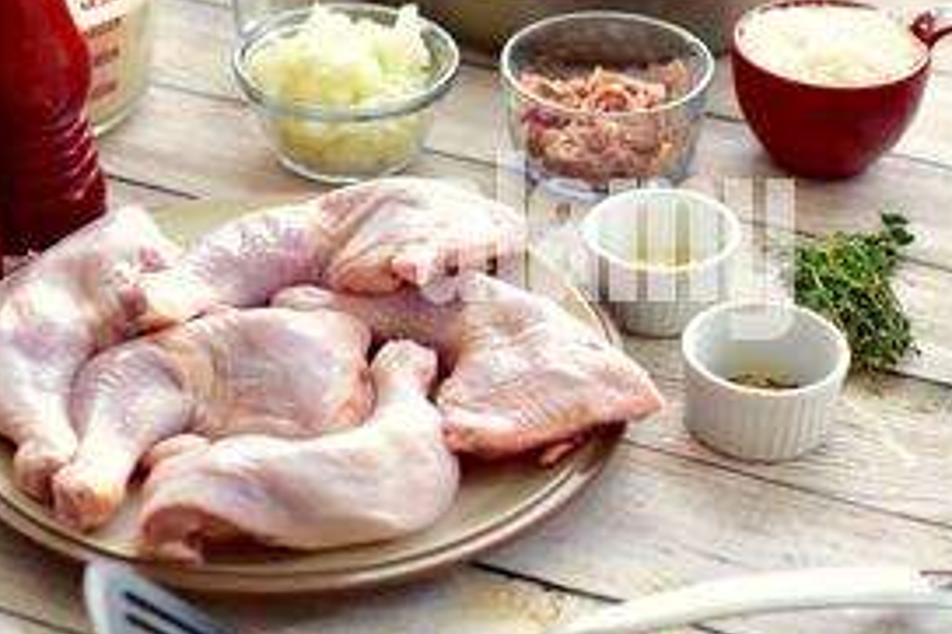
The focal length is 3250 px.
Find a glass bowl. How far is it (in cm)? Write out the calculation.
Location: (344, 127)
Endpoints: (246, 96), (432, 110)
Apparent span = √((432 − 246)² + (110 − 96)²) = 187 px
Actual span ≈ 8.4 cm
Depth = focal length × actual span / apparent span = 3250 × 8.4 / 187 = 146.0 cm
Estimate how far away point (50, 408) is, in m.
1.284
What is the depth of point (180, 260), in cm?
135.1
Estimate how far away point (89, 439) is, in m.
1.267
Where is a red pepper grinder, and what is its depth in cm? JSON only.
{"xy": [22, 12], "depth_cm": 137.4}
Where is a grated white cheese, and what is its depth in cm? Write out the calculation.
Location: (831, 43)
Endpoints: (740, 36), (925, 54)
Apparent span = √((925 − 740)² + (54 − 36)²) = 186 px
Actual span ≈ 8.6 cm
Depth = focal length × actual span / apparent span = 3250 × 8.6 / 186 = 150.3 cm
